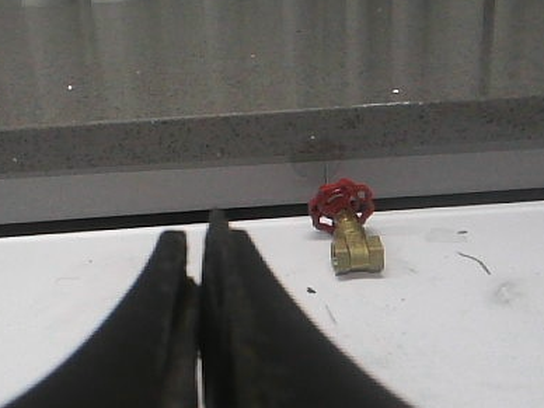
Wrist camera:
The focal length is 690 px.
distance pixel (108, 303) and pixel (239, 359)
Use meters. About 0.418 m apart.
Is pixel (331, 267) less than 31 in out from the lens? Yes.
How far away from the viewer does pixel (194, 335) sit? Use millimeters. It's roughly 100 mm from the lens.
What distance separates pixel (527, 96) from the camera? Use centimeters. The camera is 57.2 cm from pixel (527, 96).
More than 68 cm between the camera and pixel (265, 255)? No.
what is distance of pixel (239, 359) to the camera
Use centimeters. Its depth is about 8.3 cm.
